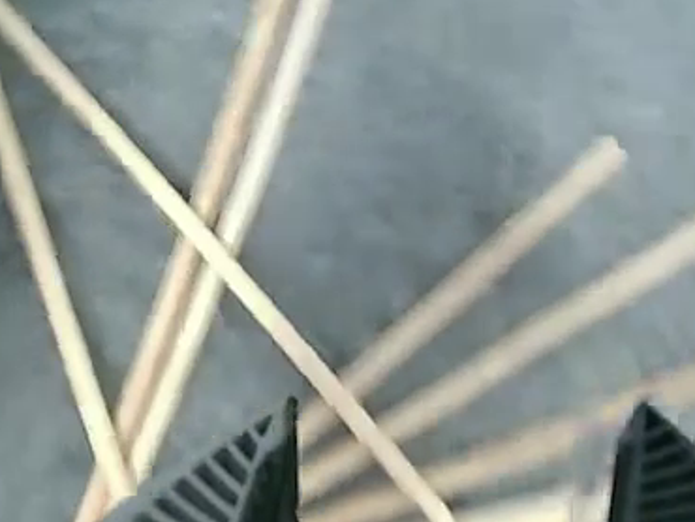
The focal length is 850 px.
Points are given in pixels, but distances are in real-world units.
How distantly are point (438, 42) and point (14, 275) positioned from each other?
0.096 m

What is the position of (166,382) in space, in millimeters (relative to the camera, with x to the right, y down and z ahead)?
(-35, 24, 167)

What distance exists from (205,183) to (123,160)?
0.052 ft

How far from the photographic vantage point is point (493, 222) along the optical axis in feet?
0.610

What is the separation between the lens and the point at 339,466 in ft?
0.581

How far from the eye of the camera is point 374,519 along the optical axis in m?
0.184

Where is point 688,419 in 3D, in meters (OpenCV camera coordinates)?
(0.082, 0.038, 0.208)

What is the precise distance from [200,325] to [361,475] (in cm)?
4.7

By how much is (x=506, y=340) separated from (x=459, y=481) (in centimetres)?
3.2

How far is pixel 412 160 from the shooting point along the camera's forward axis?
0.588ft

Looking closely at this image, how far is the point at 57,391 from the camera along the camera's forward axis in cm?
16.4

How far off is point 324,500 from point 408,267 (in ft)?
0.171

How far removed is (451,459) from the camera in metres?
0.188

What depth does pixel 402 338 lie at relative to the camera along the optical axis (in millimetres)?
183

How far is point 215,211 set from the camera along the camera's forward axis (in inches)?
6.54

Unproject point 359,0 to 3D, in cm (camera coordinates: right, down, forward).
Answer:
(0.2, -5.2, 17.1)

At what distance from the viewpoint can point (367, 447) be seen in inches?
7.07

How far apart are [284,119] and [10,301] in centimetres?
6.3
